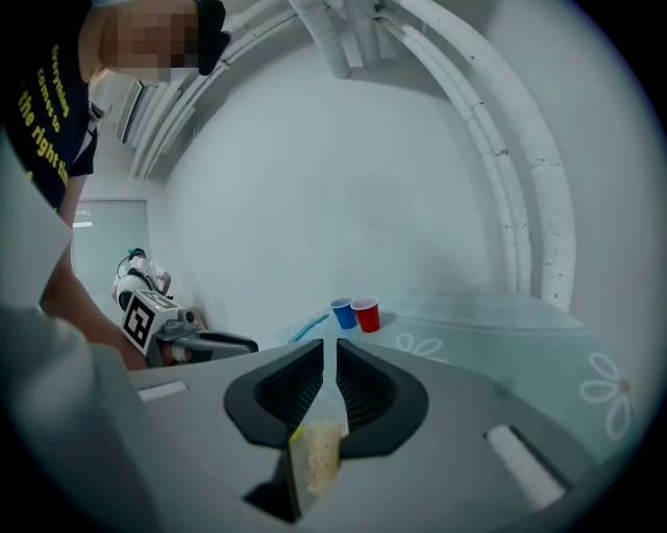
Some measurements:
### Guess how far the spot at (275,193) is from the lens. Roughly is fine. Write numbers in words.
Thirty-five inches.

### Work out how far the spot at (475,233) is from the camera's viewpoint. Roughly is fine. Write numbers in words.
Twenty-three inches.

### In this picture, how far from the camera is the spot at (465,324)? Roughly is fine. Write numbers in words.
Eleven inches.

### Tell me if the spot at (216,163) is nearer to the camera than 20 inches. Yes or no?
No.

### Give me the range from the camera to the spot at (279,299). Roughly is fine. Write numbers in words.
Forty inches.

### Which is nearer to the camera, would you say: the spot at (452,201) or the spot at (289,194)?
The spot at (452,201).

